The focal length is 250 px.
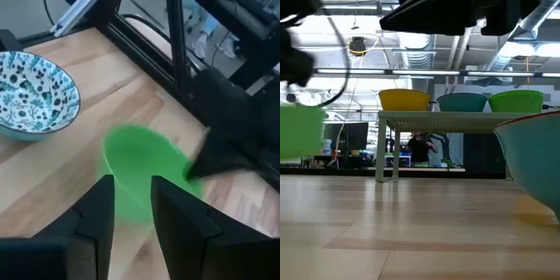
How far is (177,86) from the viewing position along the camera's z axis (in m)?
0.500

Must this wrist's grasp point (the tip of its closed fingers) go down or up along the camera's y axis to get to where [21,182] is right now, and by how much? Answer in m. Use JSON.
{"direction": "down", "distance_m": 0.027}

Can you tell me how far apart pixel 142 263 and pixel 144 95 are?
28.5 cm

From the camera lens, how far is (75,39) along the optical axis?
0.457m

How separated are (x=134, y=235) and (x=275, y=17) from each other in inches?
37.40

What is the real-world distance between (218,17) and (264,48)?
19.2 cm

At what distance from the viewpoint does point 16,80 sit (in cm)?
30.3

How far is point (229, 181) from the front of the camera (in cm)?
44.4

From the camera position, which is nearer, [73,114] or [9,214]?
[9,214]

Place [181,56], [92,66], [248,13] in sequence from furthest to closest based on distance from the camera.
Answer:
[248,13]
[181,56]
[92,66]

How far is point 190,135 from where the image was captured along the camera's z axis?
0.463 meters

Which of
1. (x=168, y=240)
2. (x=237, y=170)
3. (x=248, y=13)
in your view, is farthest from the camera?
(x=248, y=13)

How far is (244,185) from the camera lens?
0.456m

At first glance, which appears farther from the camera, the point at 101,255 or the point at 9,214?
the point at 9,214

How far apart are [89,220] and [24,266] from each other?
3.1cm

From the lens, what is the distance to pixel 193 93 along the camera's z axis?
211mm

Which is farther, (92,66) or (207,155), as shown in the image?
(92,66)

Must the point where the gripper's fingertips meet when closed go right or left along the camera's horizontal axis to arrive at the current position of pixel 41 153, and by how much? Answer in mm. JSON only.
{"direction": "left", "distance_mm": 115}

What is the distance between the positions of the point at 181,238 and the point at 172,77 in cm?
46.3

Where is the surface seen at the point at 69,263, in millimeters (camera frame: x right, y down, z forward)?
(-10, 18, 35)

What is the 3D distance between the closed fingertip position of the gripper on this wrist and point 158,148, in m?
0.196

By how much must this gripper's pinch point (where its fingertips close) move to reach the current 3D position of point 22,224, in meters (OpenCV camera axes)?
(-0.114, 0.065, 0.129)

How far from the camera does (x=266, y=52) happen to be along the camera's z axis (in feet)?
2.840

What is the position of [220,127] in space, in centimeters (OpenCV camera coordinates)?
(5.7, -0.9, 19.2)

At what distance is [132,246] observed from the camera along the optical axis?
286 millimetres

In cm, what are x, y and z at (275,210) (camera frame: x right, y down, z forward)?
(23.0, 12.1, 46.1)

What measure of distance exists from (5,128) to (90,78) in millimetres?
212
